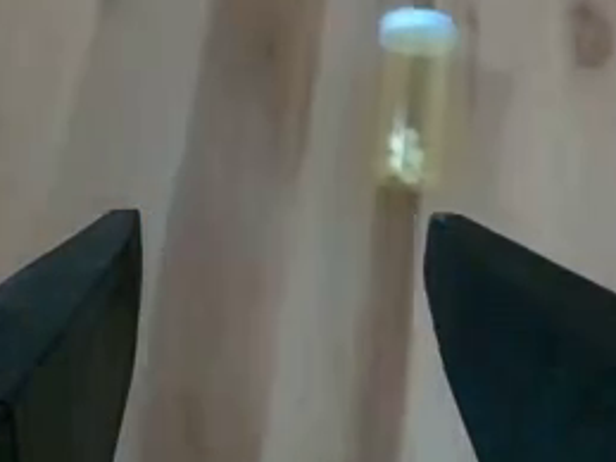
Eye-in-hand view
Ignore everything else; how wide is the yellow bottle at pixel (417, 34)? I'd say 2.5 centimeters.
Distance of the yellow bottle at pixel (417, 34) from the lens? The depth is 28.1 centimeters.
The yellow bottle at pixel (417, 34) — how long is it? I make the yellow bottle at pixel (417, 34) about 6.4 centimeters.
